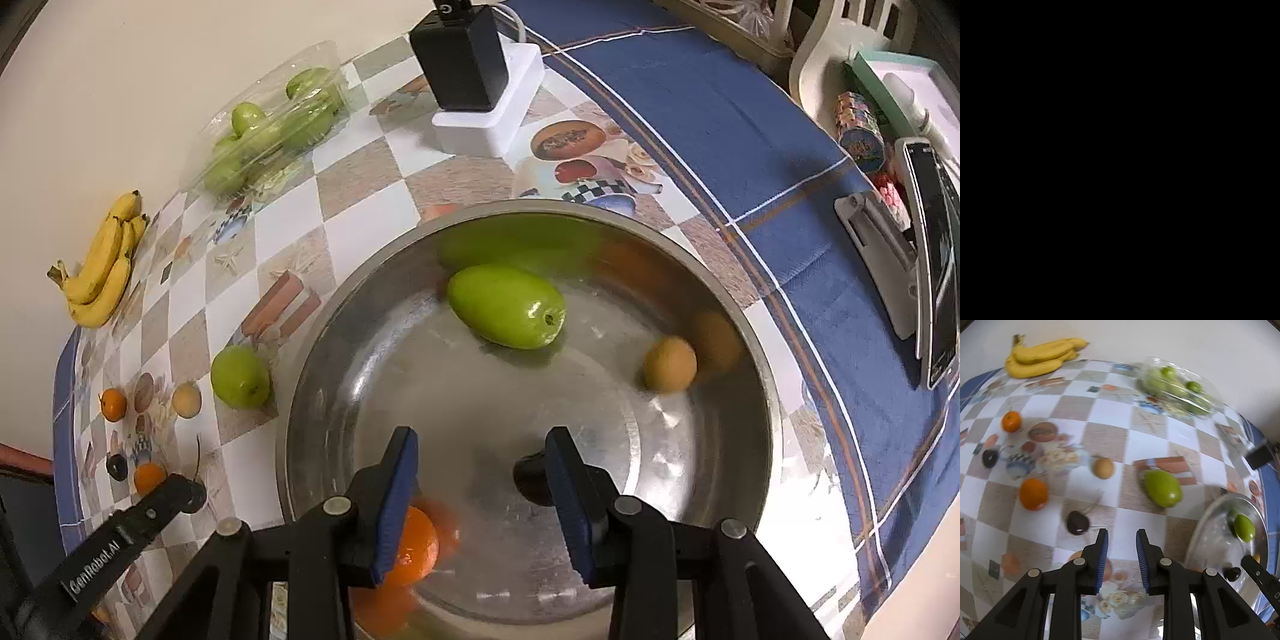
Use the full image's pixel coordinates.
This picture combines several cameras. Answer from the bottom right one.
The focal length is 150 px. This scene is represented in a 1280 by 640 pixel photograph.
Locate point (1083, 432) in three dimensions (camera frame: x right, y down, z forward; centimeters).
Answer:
(-5.5, -7.1, 21.5)

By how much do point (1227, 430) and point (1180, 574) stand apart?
38.2cm

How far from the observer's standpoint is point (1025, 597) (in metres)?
0.040

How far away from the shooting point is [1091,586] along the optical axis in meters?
0.058

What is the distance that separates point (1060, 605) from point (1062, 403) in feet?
0.917

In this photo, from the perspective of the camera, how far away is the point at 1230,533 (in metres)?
0.197

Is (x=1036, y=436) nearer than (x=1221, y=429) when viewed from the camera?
Yes

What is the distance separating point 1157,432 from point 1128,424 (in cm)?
5.1

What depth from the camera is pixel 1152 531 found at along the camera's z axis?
0.588ft

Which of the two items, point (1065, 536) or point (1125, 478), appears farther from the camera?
point (1125, 478)

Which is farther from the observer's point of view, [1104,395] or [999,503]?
[1104,395]

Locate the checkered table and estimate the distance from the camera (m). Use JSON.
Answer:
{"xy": [1103, 411], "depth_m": 0.237}

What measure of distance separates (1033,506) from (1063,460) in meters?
0.077

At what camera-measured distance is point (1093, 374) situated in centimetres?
28.4

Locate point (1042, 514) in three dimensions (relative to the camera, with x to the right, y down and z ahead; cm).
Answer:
(-9.4, 4.0, 16.4)

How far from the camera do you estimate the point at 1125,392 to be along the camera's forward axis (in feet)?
0.883

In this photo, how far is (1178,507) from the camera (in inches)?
7.78

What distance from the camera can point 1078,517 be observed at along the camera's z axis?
154mm
